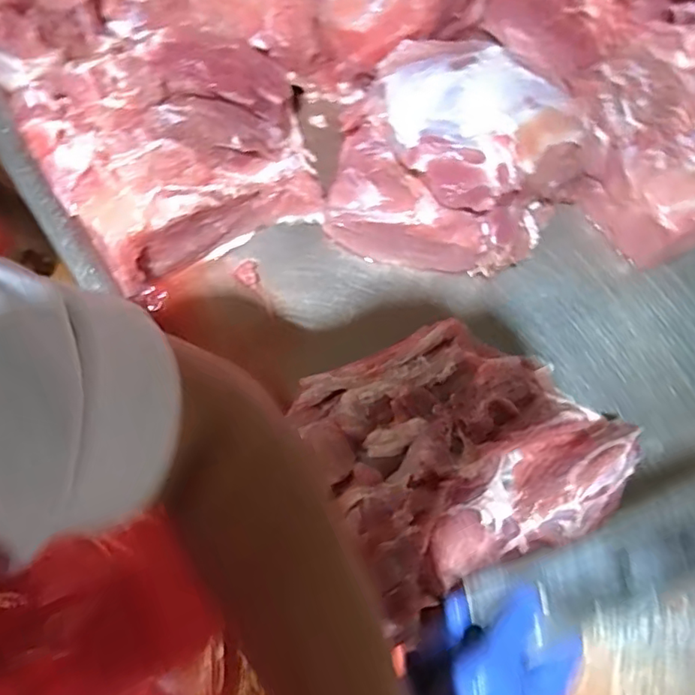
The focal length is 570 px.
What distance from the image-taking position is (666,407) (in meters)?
0.540

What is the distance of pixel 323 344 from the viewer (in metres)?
0.565

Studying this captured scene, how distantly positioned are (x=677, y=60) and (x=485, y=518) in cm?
47.8

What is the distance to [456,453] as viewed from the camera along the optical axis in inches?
17.82

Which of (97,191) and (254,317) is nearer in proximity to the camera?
(97,191)

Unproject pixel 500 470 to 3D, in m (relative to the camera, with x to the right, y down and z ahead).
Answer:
(0.121, 0.098, 0.454)

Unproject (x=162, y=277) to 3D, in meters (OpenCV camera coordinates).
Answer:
(-0.179, -0.068, 0.553)

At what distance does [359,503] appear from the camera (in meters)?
0.442

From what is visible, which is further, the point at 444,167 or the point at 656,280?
the point at 656,280

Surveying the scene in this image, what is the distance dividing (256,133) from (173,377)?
36.9 centimetres

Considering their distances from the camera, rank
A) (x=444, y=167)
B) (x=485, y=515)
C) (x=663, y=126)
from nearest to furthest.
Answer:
(x=485, y=515)
(x=444, y=167)
(x=663, y=126)

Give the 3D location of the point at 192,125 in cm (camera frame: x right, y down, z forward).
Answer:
(-13.6, -19.4, 50.0)

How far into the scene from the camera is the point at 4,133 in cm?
57.6

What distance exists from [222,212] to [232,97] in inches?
3.94

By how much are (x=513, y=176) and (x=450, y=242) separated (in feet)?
0.259

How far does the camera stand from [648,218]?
53.7cm

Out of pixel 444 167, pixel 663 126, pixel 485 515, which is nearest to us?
pixel 485 515

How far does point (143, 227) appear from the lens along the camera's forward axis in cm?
49.9

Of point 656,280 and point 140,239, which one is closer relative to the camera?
point 140,239

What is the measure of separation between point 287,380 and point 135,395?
357 mm

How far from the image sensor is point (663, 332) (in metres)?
0.559

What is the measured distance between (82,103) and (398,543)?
1.508ft

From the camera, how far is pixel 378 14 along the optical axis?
1.847 feet
